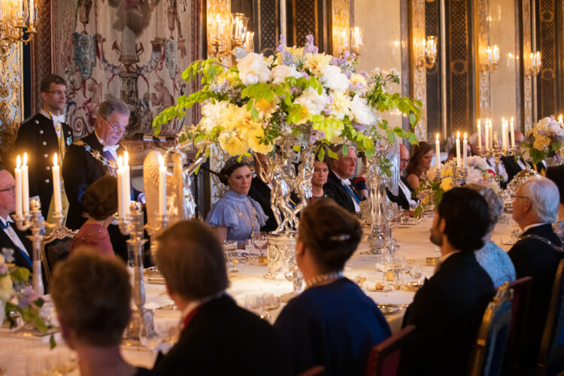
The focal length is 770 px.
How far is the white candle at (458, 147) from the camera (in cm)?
489.8
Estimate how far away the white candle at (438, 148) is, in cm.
485.5
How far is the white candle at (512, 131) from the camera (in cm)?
609.8
